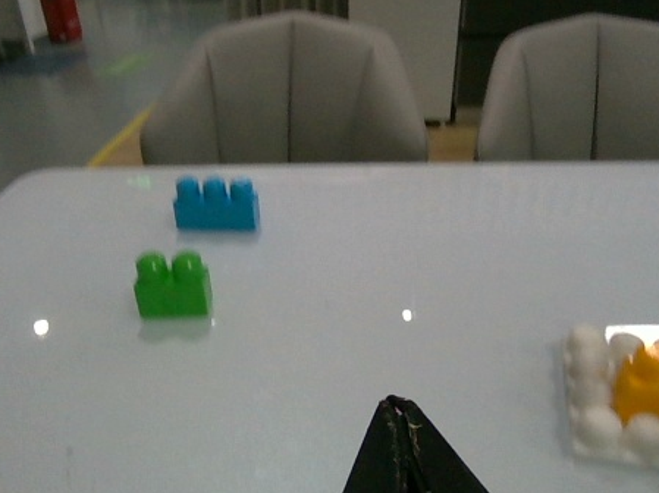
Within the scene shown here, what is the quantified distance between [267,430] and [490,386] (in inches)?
7.03

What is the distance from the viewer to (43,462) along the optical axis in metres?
0.40

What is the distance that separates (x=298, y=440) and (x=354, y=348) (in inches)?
4.51

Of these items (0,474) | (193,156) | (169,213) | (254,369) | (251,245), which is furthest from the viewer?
(193,156)

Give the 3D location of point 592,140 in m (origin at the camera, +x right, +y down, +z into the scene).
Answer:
(0.473, -0.191, 1.060)

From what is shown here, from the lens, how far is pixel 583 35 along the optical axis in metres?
1.03

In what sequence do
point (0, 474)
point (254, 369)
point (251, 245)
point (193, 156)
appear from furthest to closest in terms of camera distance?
point (193, 156) → point (251, 245) → point (254, 369) → point (0, 474)

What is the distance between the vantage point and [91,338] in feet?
1.71

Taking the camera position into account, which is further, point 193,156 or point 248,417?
point 193,156

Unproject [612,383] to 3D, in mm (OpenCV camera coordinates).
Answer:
(213, 103, 434)

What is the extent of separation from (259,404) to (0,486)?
18.3 cm

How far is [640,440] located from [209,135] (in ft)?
2.79

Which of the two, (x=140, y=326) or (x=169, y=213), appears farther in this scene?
(x=169, y=213)

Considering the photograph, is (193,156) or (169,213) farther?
(193,156)

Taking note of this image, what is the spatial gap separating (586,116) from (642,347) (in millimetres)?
750

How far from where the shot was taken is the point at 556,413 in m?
0.43

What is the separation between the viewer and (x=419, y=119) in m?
0.96

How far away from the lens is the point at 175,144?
101.0cm

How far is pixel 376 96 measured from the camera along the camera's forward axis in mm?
981

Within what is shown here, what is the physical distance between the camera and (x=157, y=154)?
1004 millimetres

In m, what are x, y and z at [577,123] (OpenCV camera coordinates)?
(0.439, -0.216, 1.045)

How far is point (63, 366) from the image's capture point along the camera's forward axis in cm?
48.7

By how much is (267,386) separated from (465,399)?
15.5 centimetres
